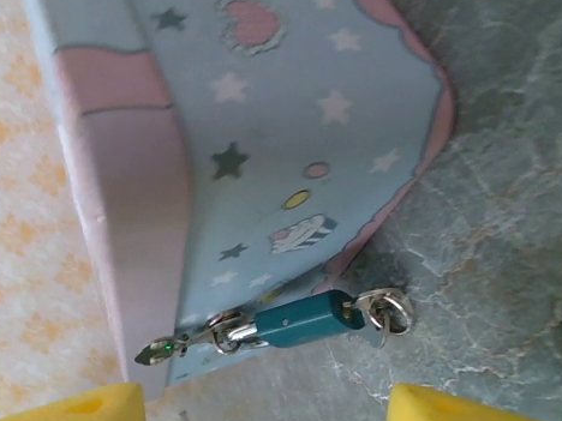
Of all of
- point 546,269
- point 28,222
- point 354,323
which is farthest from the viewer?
point 28,222

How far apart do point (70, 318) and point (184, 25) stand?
2.145 feet

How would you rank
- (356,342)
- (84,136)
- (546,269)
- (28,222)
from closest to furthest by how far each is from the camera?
1. (84,136)
2. (546,269)
3. (356,342)
4. (28,222)

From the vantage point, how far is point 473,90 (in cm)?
9.5

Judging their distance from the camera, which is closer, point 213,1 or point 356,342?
point 213,1

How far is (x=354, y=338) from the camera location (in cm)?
16.1

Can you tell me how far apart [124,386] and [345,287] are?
89 mm

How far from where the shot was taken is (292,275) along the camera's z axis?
0.435 feet

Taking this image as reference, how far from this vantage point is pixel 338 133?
3.41 inches

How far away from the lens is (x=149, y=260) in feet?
0.29

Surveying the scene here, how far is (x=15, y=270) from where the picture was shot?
0.62 meters

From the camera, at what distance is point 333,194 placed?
0.10 m

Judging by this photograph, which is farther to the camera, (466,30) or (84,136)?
(466,30)

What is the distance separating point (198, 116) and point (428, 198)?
0.06 meters

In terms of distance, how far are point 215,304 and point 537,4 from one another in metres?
0.10

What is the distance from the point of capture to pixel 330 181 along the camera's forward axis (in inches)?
3.76

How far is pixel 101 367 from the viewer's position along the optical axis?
65.8 centimetres

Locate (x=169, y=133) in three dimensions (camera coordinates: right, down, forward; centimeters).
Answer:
(-1.7, -1.2, 7.3)

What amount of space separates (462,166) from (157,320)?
0.261ft

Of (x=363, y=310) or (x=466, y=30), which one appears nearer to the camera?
(x=466, y=30)

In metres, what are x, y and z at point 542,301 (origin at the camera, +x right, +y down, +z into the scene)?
(0.050, 0.018, 0.091)

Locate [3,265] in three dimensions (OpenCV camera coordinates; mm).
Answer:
(-377, 75, 618)

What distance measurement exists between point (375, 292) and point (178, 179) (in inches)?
3.04
